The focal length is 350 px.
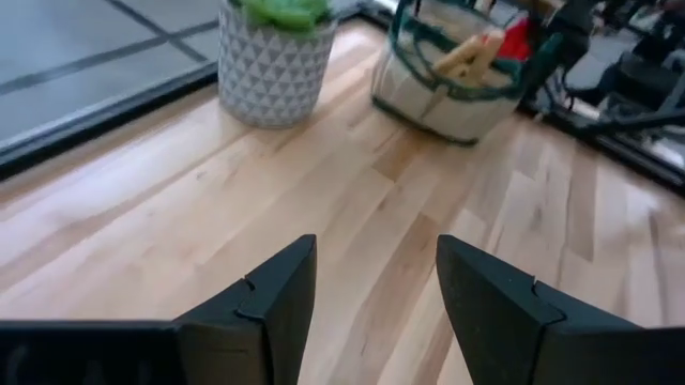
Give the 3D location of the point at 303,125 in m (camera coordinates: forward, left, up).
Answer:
(0.460, 0.055, 0.092)

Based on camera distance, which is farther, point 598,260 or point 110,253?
point 598,260

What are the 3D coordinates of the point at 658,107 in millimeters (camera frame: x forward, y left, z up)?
(1825, -1672, 468)

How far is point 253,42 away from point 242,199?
0.163 metres

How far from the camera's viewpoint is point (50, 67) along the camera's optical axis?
5.054 ft

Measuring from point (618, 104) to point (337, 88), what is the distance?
7.196 ft

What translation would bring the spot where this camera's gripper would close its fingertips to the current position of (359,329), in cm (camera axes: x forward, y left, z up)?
(19.2, -0.3, -9.8)

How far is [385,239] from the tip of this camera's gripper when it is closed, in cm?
26.9

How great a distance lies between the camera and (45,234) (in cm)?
28.0

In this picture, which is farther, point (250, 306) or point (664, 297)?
point (664, 297)

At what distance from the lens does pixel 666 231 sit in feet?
1.735

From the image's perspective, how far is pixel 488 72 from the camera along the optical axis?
0.433 m

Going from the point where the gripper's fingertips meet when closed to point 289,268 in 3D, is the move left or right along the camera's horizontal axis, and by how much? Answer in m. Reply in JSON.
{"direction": "left", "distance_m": 0.023}

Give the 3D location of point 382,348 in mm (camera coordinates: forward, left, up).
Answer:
(297, -33, -131)

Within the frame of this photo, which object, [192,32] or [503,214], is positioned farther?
[192,32]

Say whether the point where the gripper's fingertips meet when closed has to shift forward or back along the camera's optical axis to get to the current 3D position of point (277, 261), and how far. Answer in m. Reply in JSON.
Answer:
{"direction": "back", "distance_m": 0.026}

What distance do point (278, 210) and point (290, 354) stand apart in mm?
291

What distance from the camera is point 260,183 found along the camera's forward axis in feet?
1.237

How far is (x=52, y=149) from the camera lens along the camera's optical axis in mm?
326

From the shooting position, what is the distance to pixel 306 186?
393 millimetres

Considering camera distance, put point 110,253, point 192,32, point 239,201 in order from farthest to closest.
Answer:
point 192,32
point 239,201
point 110,253

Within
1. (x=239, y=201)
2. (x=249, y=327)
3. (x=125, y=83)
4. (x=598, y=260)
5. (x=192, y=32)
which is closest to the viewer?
(x=249, y=327)

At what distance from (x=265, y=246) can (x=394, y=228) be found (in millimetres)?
143

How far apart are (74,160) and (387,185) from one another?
33.0 centimetres

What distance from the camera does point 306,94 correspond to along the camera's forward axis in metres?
0.420

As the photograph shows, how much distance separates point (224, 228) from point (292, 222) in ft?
0.219

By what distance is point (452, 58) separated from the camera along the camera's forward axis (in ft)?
1.360
